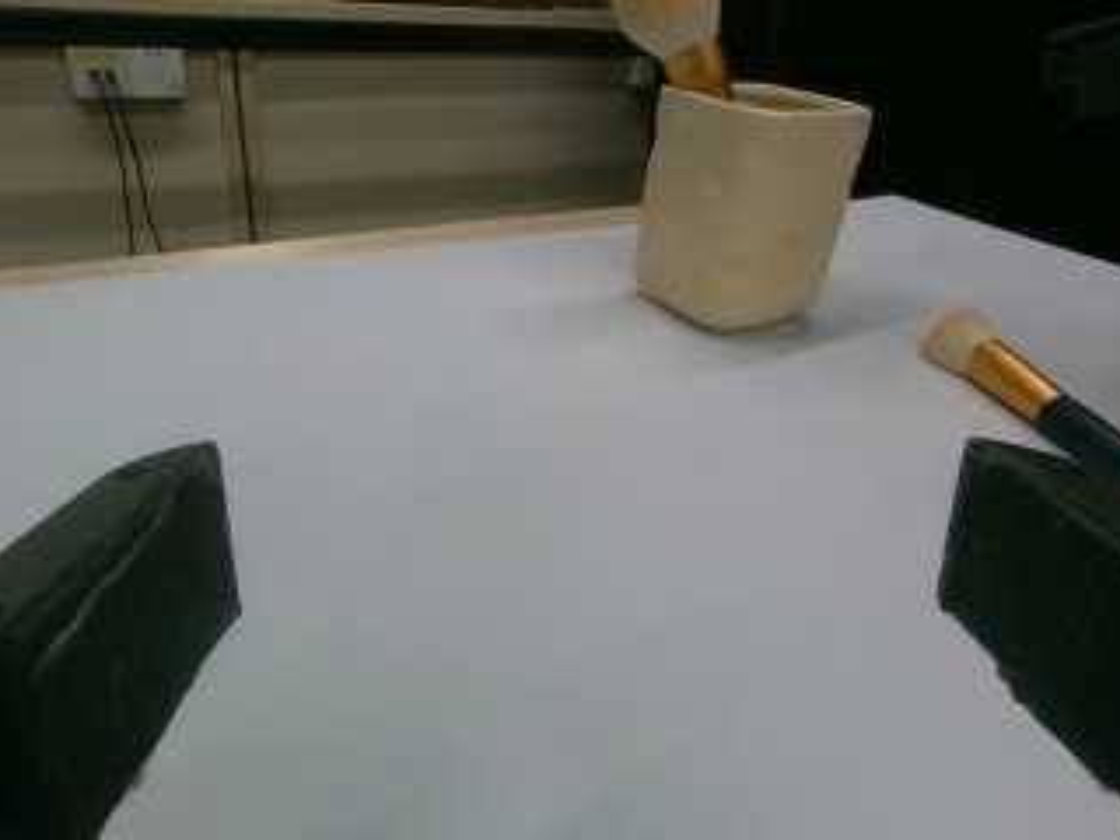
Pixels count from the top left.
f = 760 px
Query: Planning a pinch grasp on the cup: how wide is it?
A) 9.6 cm
B) 4.6 cm
Result: A
Query: Please tell me the depth of the cup as seen from the camera.
A) 33.6 cm
B) 9.7 cm
C) 62.5 cm
D) 18.0 cm
Result: A
Query: How far does the camera sit from the gold ferrule at [1002, 372]?
A) 69.3 cm
B) 33.9 cm
Result: B
